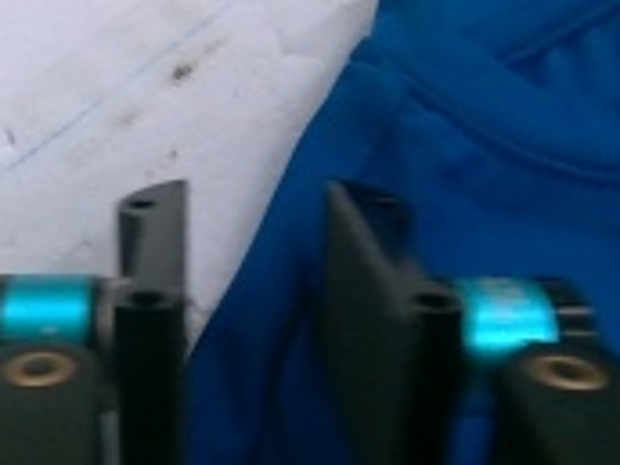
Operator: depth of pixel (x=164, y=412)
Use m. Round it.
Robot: 0.08 m
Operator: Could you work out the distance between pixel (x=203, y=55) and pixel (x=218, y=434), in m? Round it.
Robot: 0.07 m
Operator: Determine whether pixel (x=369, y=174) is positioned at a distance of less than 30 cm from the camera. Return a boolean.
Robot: true
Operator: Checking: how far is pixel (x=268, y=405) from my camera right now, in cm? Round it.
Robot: 10 cm
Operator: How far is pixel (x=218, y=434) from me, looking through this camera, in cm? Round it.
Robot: 9 cm
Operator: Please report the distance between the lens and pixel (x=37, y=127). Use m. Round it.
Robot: 0.12 m
